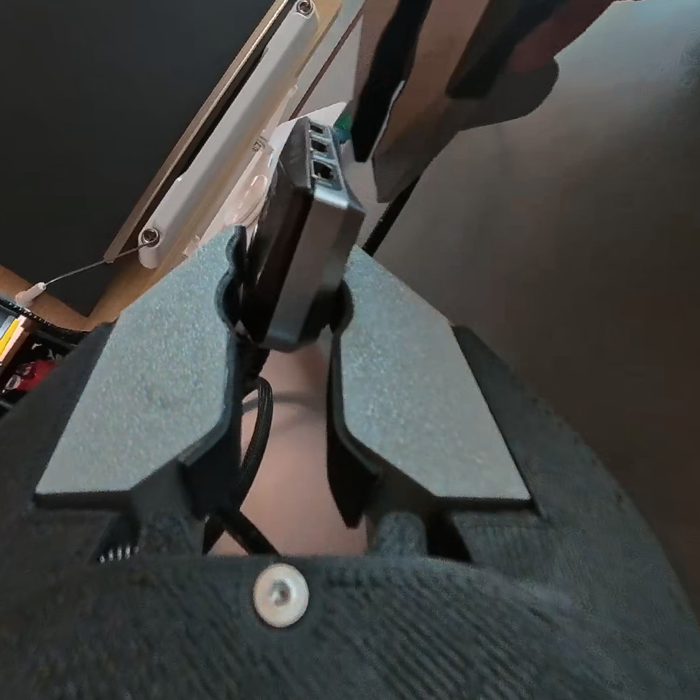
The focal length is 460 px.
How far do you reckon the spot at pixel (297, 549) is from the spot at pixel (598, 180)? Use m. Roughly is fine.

About 0.19 meters, straight-line.

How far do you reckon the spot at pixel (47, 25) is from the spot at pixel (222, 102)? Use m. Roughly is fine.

About 0.14 meters, straight-line.

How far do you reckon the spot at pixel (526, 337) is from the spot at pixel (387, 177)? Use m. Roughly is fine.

About 0.08 meters, straight-line.

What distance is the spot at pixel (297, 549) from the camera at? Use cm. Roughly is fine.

Roughly 20 centimeters.

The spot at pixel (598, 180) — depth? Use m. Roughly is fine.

It's 0.18 meters away.

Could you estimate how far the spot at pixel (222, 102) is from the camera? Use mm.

Close to 267 millimeters.

